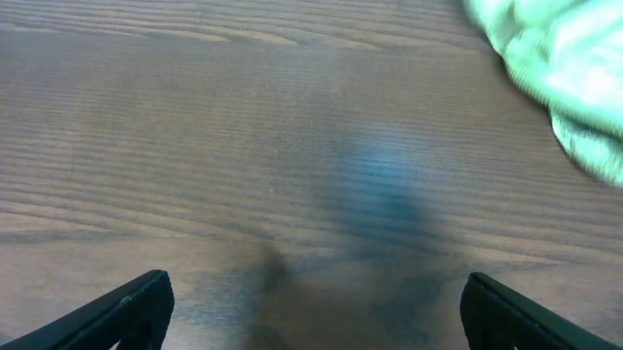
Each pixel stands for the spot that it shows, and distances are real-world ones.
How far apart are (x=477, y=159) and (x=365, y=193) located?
84 millimetres

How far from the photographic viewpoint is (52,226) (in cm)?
19.4

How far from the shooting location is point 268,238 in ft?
0.625

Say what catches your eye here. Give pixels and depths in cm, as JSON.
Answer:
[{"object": "cloth", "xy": [555, 67], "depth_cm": 25.1}]

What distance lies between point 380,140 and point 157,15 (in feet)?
0.804

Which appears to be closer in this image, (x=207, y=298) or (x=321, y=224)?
(x=207, y=298)

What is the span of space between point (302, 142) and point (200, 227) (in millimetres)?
89

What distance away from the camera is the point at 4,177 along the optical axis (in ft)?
0.694

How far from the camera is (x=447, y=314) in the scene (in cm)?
17.0

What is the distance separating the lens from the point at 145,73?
0.851 ft

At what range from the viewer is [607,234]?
0.191 m

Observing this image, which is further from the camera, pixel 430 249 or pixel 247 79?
pixel 247 79

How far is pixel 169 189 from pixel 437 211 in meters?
0.173

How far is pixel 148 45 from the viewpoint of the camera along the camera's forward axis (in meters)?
0.276

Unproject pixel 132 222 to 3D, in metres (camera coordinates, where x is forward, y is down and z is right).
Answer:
(0.196, 0.029, -0.113)

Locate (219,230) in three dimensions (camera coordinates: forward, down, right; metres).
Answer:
(0.193, 0.034, -0.058)

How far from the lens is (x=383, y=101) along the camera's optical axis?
0.799ft
